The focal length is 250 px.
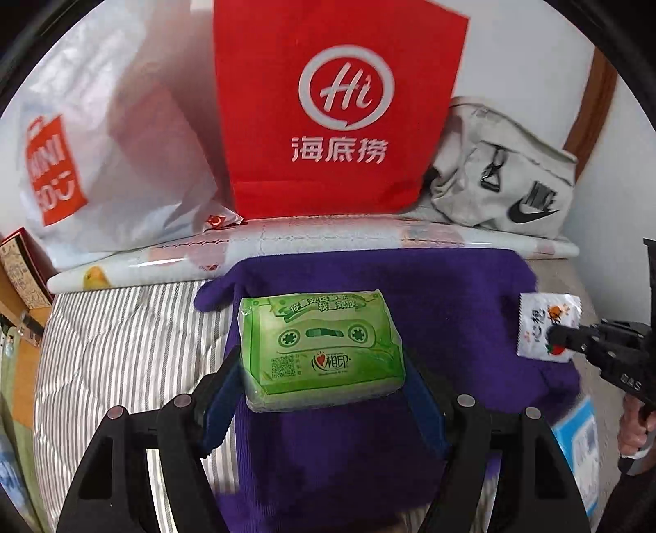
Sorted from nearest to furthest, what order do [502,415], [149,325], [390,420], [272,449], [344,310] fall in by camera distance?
[502,415]
[344,310]
[272,449]
[390,420]
[149,325]

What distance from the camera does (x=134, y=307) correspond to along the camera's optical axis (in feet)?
0.67

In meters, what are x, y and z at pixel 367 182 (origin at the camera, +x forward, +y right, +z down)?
(0.260, 0.048, -0.113)

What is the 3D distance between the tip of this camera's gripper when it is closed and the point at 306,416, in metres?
0.07

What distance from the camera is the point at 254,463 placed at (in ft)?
0.39

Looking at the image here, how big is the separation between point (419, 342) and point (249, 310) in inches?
6.30

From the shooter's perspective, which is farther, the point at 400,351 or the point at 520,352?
the point at 520,352

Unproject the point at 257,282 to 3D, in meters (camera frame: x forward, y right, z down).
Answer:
(0.198, -0.053, -0.002)

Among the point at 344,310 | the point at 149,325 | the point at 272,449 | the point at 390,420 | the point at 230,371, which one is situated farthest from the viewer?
the point at 149,325

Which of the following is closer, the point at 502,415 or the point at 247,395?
the point at 502,415

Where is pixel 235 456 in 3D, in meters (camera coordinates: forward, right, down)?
(0.148, -0.066, 0.128)

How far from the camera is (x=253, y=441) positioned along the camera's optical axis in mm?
128

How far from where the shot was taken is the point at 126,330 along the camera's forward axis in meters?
0.19

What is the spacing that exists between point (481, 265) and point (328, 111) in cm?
22.7

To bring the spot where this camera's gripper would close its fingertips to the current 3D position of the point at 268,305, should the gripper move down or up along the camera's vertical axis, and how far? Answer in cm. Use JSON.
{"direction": "up", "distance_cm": 2.5}

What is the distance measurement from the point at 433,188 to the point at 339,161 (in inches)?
6.50

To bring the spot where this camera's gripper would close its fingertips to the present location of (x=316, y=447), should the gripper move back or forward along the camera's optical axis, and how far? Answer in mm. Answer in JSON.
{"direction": "forward", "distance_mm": 21}

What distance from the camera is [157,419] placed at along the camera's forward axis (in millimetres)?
59

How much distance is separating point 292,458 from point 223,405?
0.10 metres

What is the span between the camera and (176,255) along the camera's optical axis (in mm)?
201

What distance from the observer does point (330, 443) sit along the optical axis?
0.511 feet

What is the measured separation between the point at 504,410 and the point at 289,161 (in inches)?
12.66

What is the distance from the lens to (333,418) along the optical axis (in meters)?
0.17

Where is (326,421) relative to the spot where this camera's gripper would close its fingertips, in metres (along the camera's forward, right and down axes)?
(0.036, 0.002, 0.066)

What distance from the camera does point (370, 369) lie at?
10.1 centimetres

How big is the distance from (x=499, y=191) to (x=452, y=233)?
0.11m

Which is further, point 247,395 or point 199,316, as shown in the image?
point 199,316
